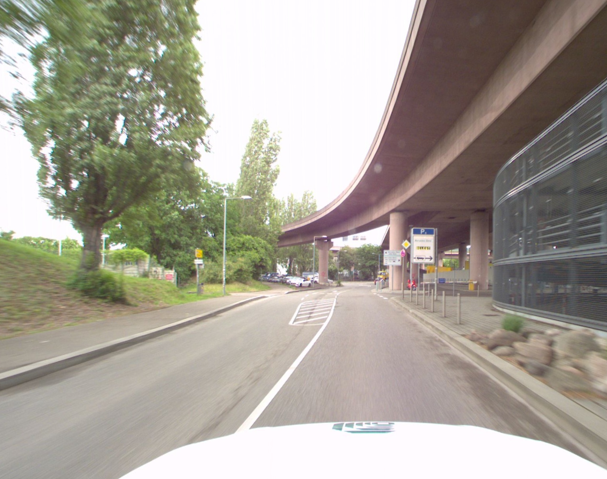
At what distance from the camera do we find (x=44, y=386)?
241 inches

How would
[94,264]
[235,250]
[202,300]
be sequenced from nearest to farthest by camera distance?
[94,264] < [202,300] < [235,250]

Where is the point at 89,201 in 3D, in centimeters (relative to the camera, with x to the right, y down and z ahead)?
(-889, -152, 1810)

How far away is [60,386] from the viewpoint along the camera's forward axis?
20.0 feet

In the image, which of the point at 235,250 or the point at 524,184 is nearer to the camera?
the point at 524,184

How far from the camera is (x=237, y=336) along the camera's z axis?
1066 cm

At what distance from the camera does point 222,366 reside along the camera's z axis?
6948 millimetres

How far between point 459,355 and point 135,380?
5651 mm

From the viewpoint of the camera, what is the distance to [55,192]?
18.1 m

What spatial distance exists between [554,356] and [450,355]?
73.5 inches

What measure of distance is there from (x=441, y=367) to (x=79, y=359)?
6.70 metres

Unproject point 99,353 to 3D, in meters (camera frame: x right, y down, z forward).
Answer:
(-4.08, 2.34, 8.34)

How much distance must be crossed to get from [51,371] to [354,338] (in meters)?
6.07

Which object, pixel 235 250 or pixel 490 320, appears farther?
pixel 235 250

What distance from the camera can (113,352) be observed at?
876 centimetres

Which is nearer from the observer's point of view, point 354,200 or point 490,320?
point 490,320

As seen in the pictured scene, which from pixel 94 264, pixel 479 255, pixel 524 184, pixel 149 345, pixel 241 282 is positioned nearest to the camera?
pixel 149 345

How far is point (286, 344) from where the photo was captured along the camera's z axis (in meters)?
9.05

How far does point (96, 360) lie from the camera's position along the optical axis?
26.2ft

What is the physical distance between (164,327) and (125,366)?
15.4 feet

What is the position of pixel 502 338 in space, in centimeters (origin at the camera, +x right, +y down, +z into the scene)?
(388, 189, 679)

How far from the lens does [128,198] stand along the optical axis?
1884cm

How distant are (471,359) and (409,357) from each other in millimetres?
1160
